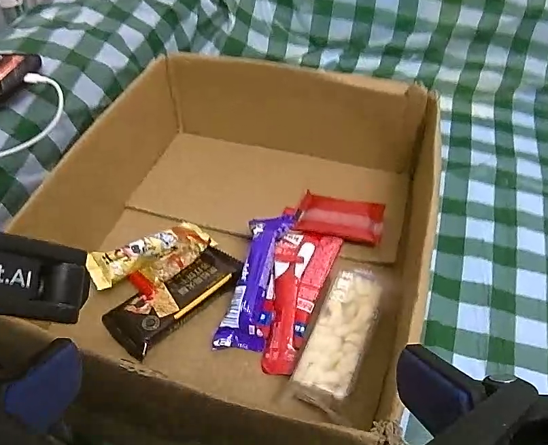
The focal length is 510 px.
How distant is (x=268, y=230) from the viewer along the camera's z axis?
0.41m

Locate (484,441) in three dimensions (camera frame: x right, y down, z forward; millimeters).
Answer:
(33, 34, 70)

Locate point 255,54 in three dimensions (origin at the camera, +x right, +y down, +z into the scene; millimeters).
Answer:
(-24, -241, 703)

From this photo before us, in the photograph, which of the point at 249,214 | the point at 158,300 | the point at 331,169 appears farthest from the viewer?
the point at 331,169

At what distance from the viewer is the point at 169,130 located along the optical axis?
0.55m

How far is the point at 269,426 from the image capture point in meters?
0.24

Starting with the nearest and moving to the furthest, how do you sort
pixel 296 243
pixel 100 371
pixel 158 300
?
pixel 100 371, pixel 158 300, pixel 296 243

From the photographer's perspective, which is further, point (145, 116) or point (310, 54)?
point (310, 54)

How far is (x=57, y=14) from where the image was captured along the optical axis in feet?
1.74

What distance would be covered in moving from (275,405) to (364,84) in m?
0.30

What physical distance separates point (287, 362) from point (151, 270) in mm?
132

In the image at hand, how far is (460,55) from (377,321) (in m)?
0.47

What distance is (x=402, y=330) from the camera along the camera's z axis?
31.1cm

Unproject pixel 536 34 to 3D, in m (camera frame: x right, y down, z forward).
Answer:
(0.374, -0.264, 0.616)

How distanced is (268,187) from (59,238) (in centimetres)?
21.4

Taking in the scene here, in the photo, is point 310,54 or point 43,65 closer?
point 43,65

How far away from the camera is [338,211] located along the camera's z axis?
17.86 inches

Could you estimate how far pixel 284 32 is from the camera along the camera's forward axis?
0.72 metres

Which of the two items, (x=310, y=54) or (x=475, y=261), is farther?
(x=310, y=54)

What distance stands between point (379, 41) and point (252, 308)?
49.6 cm

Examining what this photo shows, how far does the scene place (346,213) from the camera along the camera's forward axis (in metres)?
0.45

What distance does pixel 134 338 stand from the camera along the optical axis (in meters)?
0.36

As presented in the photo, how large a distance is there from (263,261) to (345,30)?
463 mm
